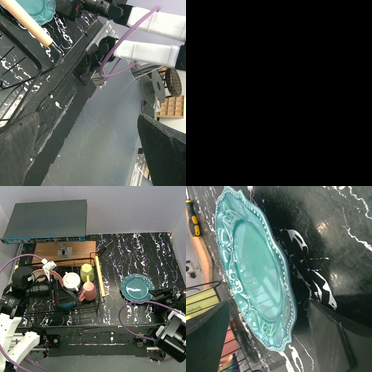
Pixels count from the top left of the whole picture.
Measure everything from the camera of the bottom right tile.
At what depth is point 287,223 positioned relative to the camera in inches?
5.84

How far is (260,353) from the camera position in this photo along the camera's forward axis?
14.05 inches

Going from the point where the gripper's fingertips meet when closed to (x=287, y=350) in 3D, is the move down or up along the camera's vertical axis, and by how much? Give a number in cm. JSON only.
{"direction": "down", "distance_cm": 7.9}

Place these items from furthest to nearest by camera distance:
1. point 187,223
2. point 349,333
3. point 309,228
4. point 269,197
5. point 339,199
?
point 187,223, point 269,197, point 309,228, point 339,199, point 349,333

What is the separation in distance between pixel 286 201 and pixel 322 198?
0.129 ft

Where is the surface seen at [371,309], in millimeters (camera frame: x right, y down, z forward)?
(58, 19, 106)

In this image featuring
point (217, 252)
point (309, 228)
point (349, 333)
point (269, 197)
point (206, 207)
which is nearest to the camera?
point (349, 333)

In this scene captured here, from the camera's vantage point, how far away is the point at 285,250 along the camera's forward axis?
0.164m

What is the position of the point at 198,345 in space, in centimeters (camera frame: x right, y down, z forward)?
(-3.8, 3.2, 7.7)

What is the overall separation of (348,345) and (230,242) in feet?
0.748

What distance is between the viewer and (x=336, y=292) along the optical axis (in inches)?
4.97

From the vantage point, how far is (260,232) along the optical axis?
175 mm

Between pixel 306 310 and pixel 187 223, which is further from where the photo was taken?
pixel 187 223

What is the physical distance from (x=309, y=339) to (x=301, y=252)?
93 mm

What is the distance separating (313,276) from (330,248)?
3.1cm

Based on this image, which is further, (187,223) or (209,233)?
(187,223)

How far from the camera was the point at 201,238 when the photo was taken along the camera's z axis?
0.508 m

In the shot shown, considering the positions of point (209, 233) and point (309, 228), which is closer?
point (309, 228)

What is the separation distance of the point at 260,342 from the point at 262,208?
25.9 centimetres

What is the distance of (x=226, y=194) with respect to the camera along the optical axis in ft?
0.585

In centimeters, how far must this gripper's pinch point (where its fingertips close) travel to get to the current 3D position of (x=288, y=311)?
1.9

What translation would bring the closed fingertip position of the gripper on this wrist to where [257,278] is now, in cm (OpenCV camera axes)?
(-2.2, -2.2, 8.2)

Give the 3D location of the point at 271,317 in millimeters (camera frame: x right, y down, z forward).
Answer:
(-10, 51, 222)

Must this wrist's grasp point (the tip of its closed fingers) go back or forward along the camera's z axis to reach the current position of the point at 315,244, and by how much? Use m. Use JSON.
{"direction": "back", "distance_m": 0.020}

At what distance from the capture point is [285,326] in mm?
163

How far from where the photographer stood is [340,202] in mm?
102

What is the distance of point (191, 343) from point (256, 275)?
16.1cm
